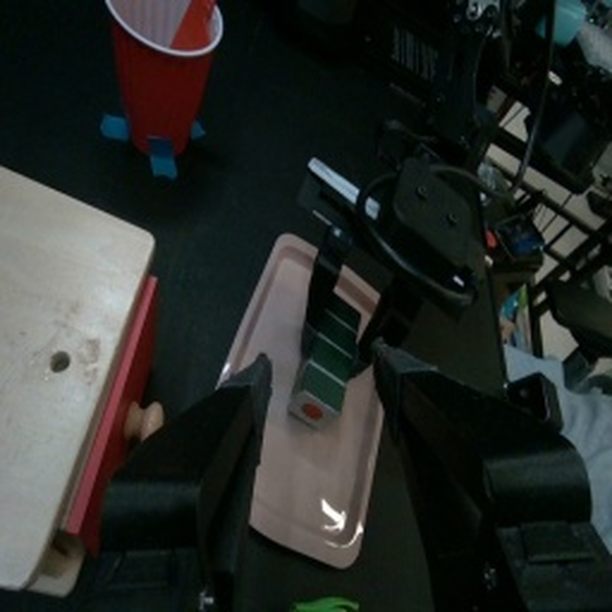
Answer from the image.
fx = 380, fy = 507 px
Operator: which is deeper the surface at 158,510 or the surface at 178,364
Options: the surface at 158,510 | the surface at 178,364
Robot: the surface at 178,364
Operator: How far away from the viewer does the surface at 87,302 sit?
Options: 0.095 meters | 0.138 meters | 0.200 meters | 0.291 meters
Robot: 0.200 meters
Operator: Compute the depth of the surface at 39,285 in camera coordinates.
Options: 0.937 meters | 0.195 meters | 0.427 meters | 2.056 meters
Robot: 0.195 meters
